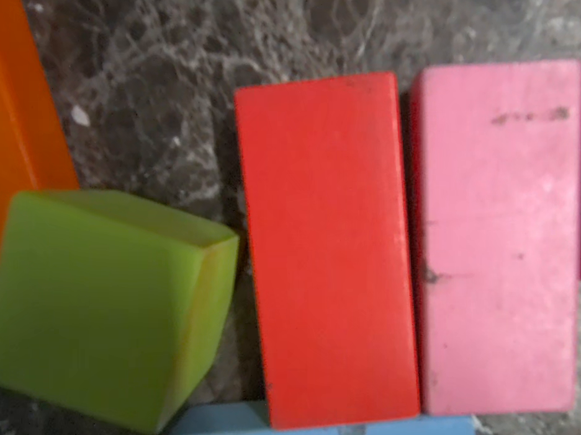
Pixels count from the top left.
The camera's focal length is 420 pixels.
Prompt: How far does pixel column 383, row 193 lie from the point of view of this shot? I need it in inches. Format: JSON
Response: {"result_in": 2.9}

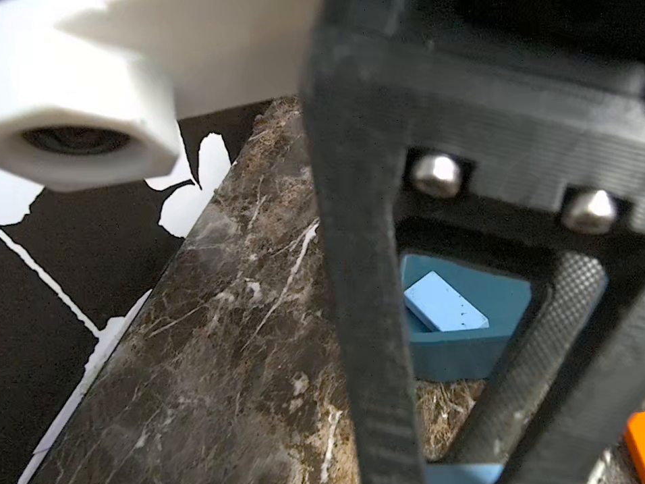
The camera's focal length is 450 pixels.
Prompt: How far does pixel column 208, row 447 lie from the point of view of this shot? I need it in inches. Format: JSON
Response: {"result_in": 12.4}

